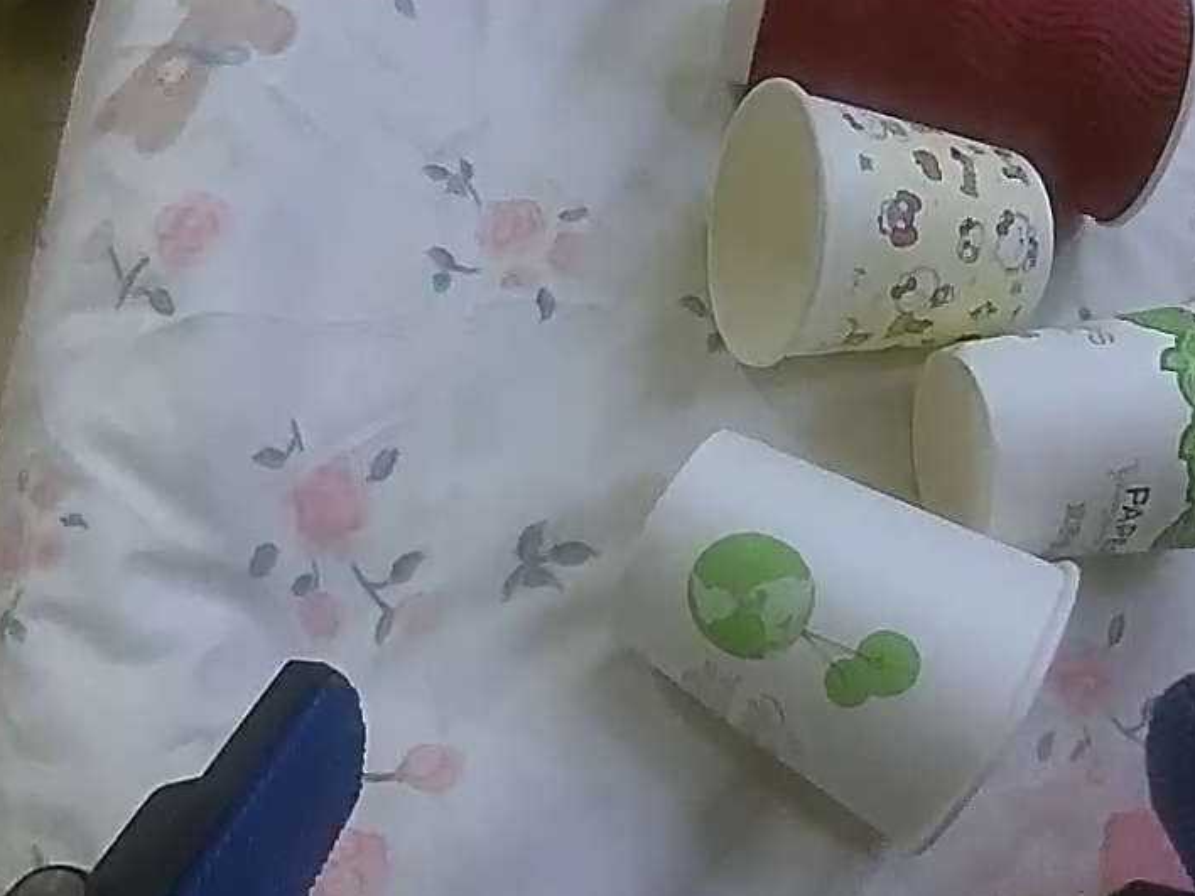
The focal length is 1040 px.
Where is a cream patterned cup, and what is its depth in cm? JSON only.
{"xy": [853, 228], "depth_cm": 22.7}
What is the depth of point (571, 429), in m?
0.253
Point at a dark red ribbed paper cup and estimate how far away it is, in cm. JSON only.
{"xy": [1060, 54], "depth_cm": 26.1}
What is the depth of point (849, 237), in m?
0.227
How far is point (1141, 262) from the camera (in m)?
0.326
